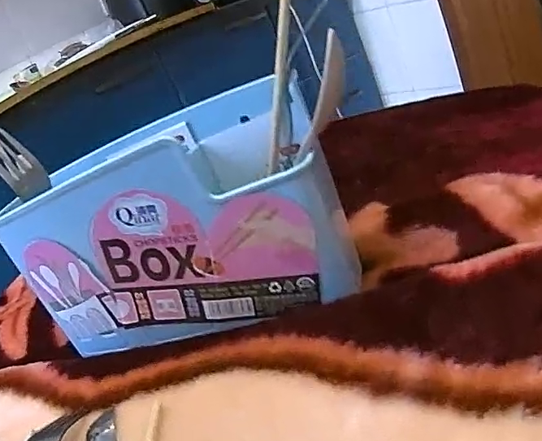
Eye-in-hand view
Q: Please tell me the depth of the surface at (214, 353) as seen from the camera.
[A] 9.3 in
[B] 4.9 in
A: [A]
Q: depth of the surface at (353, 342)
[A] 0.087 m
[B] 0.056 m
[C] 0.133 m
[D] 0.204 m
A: [D]
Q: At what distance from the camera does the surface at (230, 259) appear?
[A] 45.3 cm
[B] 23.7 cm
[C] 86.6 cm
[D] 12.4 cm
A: [B]
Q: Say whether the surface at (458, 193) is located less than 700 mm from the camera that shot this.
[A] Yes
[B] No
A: [A]
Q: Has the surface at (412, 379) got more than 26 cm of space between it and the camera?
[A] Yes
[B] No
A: [B]
